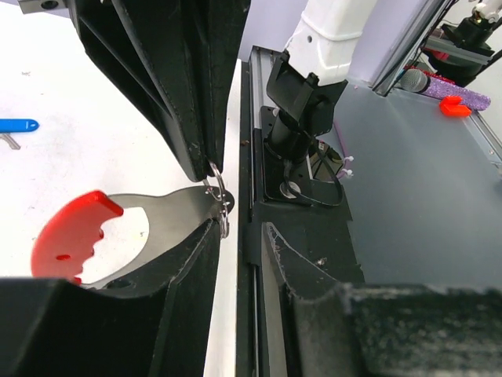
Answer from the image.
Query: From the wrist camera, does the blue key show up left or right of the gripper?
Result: Left.
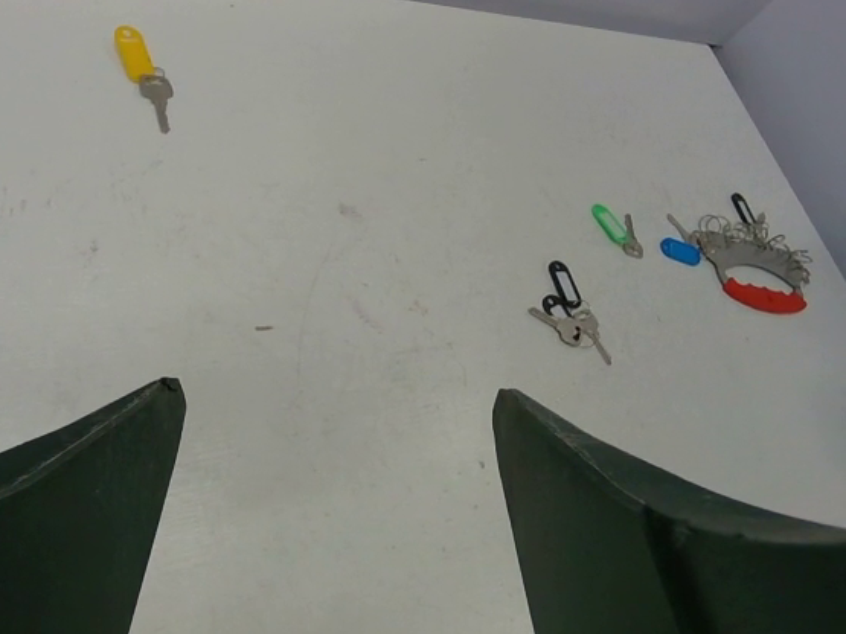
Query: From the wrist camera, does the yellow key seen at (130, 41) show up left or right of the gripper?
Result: Left.
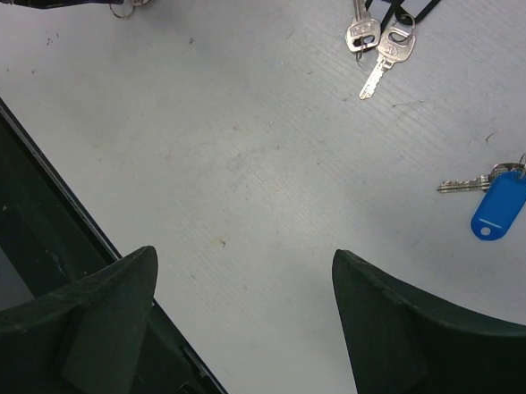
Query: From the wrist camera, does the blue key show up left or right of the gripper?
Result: Right.
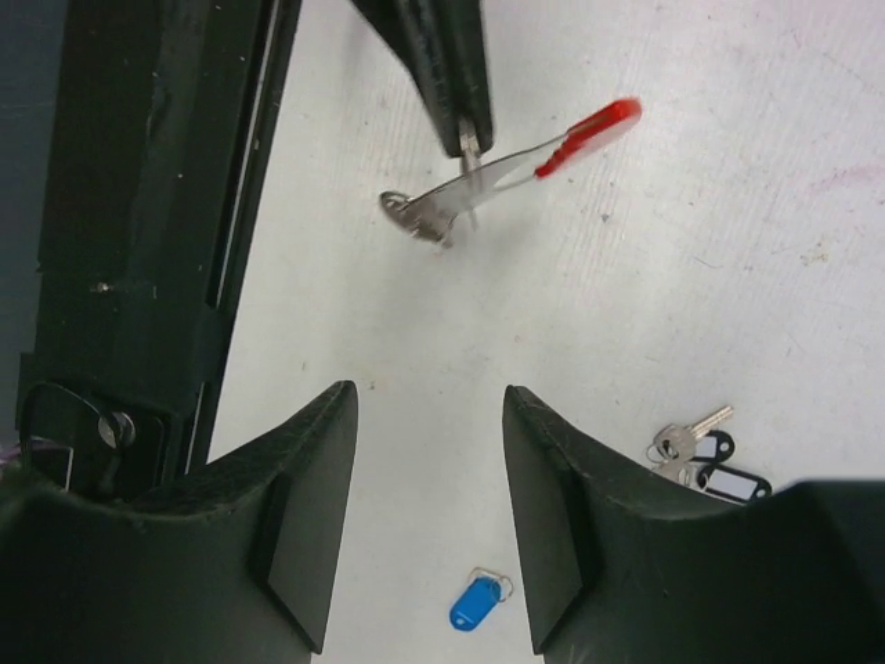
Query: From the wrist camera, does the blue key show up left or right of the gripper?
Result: Right.
